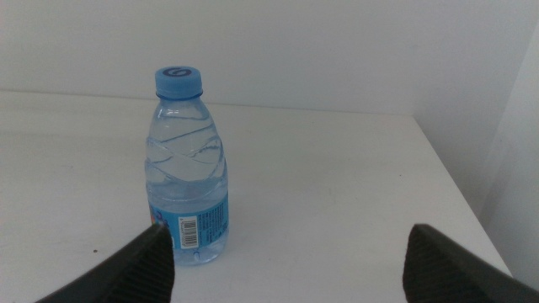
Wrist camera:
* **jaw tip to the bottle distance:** 182 mm
